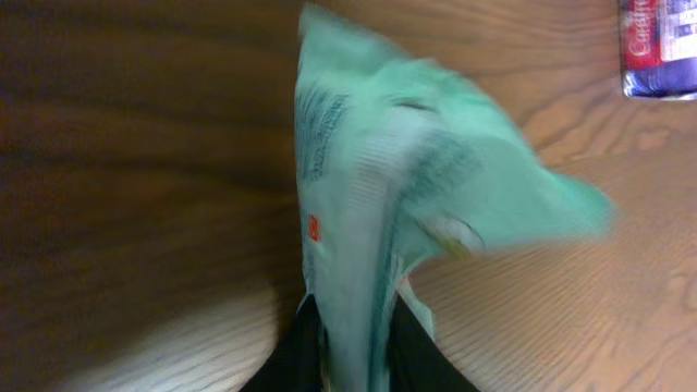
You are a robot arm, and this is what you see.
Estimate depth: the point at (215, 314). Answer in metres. 0.110 metres
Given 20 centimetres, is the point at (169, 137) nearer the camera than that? Yes
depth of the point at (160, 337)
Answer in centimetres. 10.1 centimetres
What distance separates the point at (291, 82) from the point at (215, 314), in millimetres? 82 millimetres
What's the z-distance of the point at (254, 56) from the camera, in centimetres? 11.7 centimetres
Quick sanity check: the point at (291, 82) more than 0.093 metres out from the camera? Yes
